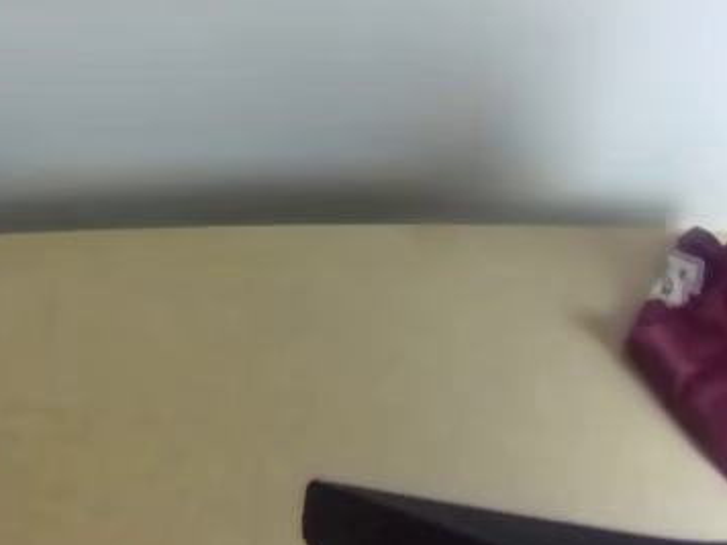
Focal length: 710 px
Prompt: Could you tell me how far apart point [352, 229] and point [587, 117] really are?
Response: 34.1 cm

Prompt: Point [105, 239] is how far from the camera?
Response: 44.7 cm

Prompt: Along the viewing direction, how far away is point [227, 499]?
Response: 35.1 cm

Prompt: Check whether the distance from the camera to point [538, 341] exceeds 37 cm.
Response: yes

